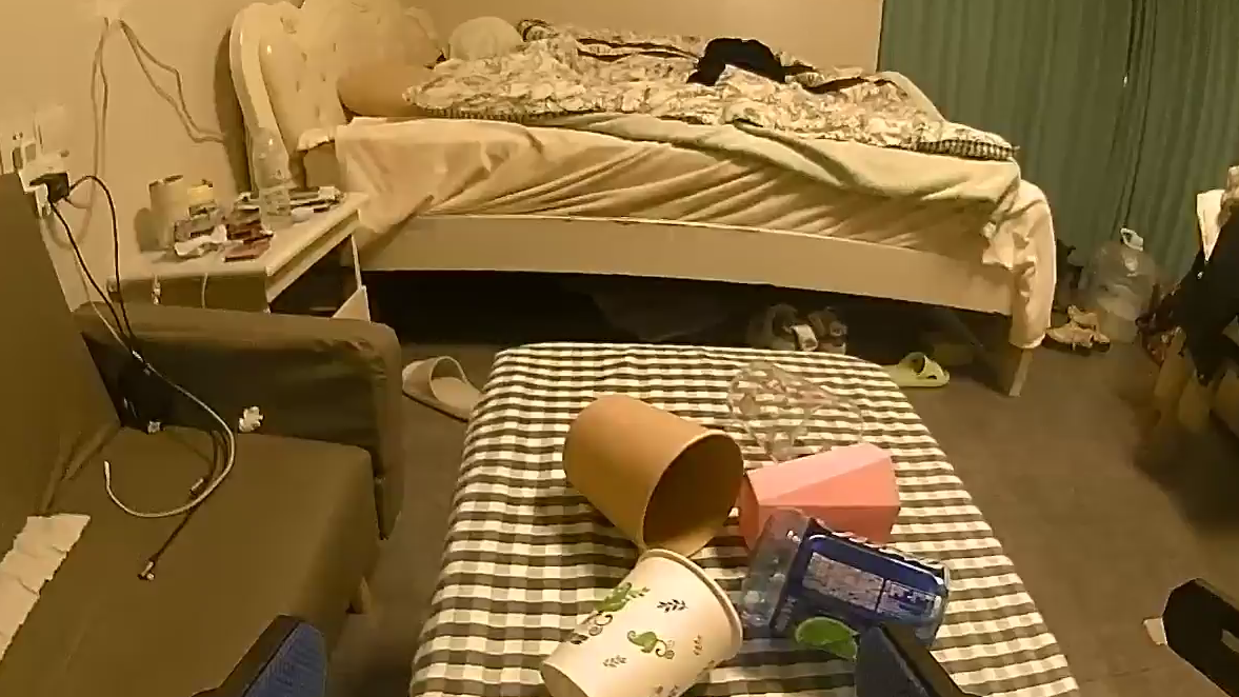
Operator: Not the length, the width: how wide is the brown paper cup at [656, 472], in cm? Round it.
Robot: approximately 8 centimeters
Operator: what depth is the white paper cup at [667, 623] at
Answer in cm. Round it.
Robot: approximately 29 centimeters
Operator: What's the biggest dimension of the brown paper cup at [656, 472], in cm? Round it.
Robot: approximately 11 centimeters
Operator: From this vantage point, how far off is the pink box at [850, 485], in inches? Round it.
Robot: approximately 15 inches
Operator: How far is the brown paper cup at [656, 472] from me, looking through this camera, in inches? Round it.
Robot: approximately 14 inches
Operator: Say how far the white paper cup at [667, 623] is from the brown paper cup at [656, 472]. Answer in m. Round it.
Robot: approximately 0.09 meters
